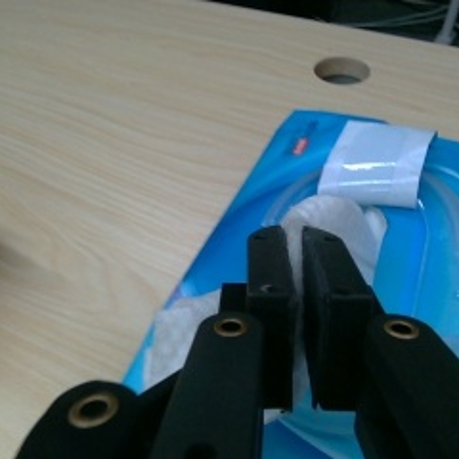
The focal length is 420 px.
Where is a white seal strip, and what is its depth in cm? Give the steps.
Pixel: (375, 163)
Opposite edges: (332, 151), (419, 173)
Size in pixels = sqrt((419 - 332)**2 + (173 - 151)**2) = 90 px
Actual size ~ 3.6 cm
Depth = focal length * actual size / size in pixels = 420 * 3.6 / 90 = 16.8 cm
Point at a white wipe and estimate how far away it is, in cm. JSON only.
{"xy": [327, 224], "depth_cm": 11.2}
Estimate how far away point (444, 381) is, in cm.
5.6
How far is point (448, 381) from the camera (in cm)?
5.6
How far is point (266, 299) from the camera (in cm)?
7.4
